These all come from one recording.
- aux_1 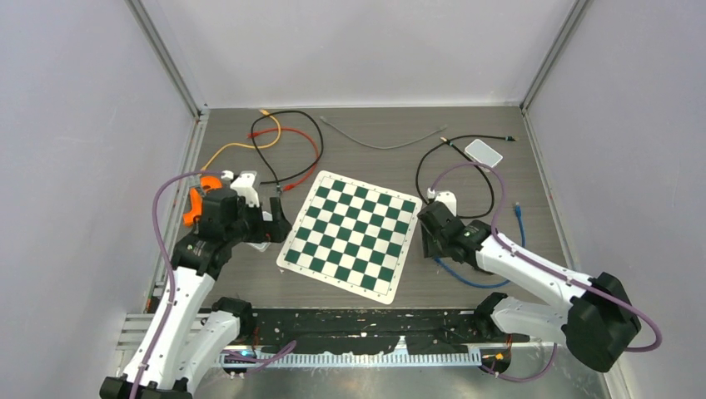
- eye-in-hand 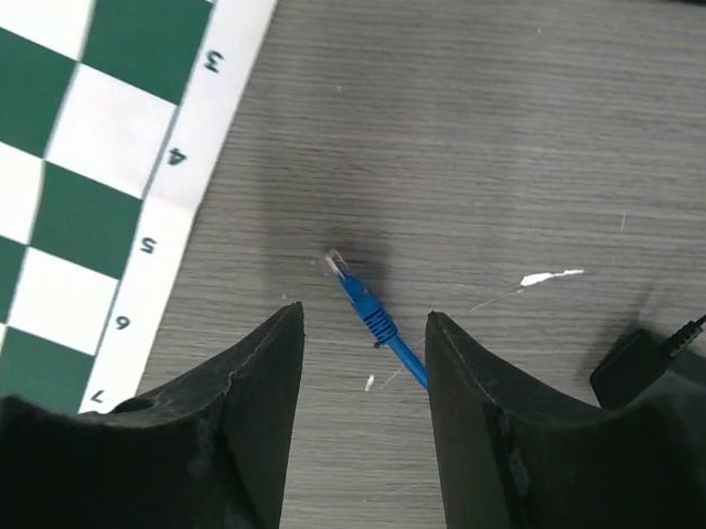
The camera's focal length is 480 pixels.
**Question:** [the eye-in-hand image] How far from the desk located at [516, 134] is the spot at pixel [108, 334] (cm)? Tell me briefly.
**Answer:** ~18.3 centimetres

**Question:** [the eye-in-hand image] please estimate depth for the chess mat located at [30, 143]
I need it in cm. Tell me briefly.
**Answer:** 17.8 centimetres from the camera.

